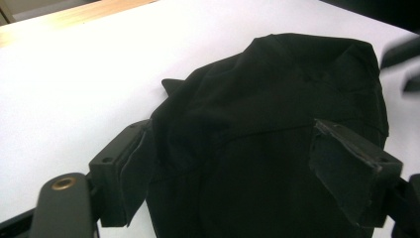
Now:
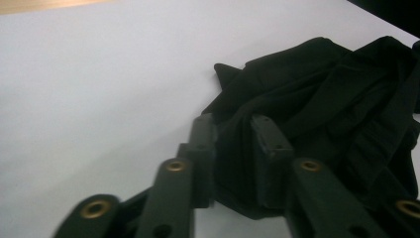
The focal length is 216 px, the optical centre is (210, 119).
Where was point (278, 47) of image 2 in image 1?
[229, 48]
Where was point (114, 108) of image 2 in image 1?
[61, 148]
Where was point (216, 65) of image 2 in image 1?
[163, 81]
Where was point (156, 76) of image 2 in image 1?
[104, 105]
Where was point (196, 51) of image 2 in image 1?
[145, 69]
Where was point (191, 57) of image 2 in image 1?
[140, 76]
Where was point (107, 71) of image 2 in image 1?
[50, 110]
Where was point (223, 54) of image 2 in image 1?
[173, 66]
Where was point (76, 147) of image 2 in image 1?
[21, 201]
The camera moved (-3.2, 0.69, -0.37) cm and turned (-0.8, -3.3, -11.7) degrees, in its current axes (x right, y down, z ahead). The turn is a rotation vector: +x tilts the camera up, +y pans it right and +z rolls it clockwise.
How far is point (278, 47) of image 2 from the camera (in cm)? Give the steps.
Same point in image 1: (229, 48)
Lens distortion: small
Corrected for the turn = (229, 48) rotated by (0.8, 3.3, 11.7) degrees = (256, 51)
Disparity in x = 256 − 278 = -22 px
Pixels from centre = 256 − 210 = 46 px
Depth = (focal length × move right − pixels from centre × move ahead) / disparity = (216 × (-3.2) − 46 × (-0.37)) / (-22) = (-691.2 − (-17.02)) / (-22) = -674.18 / (-22) = 30.6 cm
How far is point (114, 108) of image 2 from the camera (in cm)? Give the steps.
Same point in image 1: (61, 148)
Lens distortion: small
Corrected for the turn = (61, 148) rotated by (0.8, 3.3, 11.7) degrees = (76, 116)
Disparity in x = 76 − 114 = -38 px
Pixels from centre = 76 − 210 = -134 px
Depth = (focal length × move right − pixels from centre × move ahead) / disparity = (216 × (-3.2) − (-134) × (-0.37)) / (-38) = (-691.2 − 49.58) / (-38) = -740.78 / (-38) = 19.5 cm
